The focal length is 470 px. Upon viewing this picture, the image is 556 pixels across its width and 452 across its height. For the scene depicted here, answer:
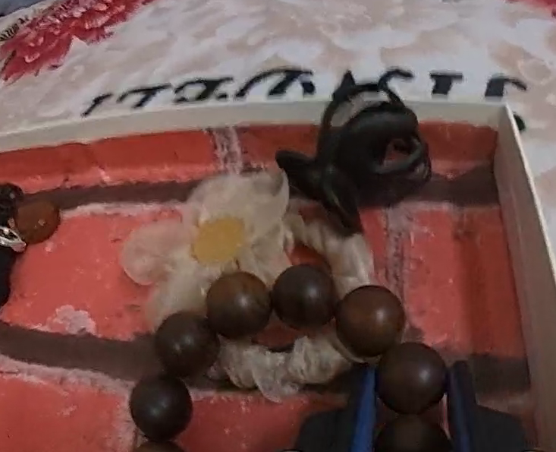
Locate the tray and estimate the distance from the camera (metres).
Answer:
(541,241), 0.123 metres

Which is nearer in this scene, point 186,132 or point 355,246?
point 355,246

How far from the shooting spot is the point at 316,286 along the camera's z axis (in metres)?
0.129

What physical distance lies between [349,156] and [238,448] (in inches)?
3.94

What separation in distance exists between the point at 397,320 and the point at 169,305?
73 millimetres

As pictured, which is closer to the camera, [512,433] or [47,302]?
[512,433]

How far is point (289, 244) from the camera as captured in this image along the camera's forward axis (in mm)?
158

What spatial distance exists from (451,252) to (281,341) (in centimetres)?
7.1

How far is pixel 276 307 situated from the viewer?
135 mm

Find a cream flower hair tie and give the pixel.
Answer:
(224,235)

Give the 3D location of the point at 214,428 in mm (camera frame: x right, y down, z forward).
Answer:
(-23, 62, 136)

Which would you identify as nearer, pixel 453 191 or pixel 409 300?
pixel 409 300

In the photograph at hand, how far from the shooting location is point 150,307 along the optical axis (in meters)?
0.153

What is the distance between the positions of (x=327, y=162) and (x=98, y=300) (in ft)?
0.350

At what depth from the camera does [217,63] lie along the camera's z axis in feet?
0.976

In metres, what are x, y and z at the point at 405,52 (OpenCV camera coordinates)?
(0.073, -0.107, 0.264)

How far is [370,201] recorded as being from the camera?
0.593ft

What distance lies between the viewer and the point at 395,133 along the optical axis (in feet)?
0.501

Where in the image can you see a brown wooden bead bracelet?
(300,296)

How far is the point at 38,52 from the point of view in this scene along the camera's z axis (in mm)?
425
